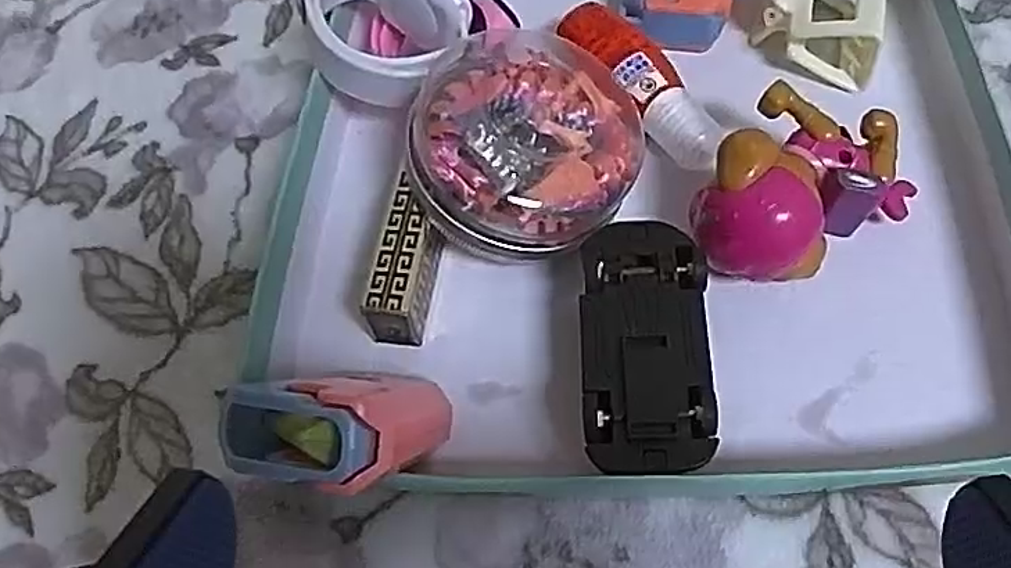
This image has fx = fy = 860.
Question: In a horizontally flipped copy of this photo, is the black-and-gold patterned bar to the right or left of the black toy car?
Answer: right

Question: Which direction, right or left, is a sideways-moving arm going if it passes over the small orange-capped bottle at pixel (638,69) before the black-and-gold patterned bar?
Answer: left

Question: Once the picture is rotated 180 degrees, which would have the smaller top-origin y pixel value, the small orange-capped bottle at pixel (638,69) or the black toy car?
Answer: the black toy car

